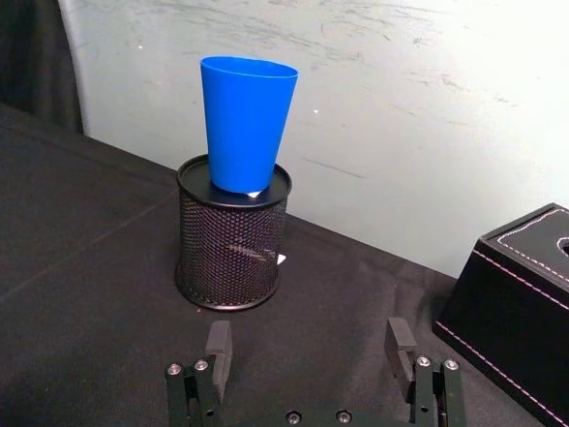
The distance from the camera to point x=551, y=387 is 0.244m.
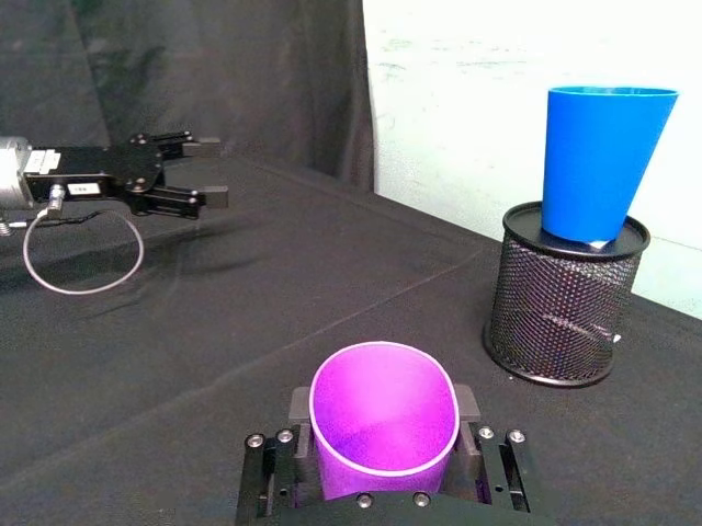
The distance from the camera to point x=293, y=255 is 0.458m.
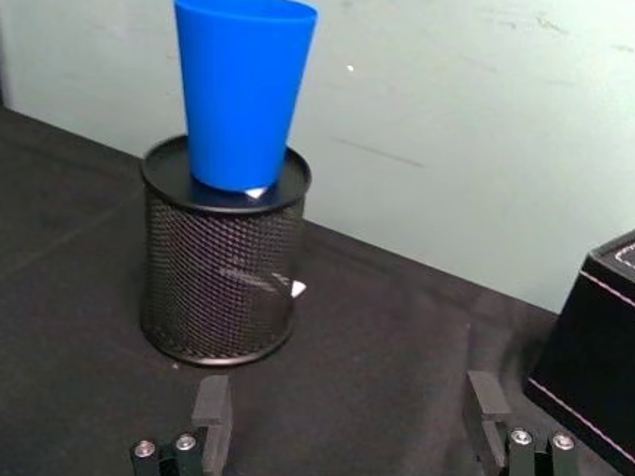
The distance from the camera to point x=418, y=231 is 0.702m.
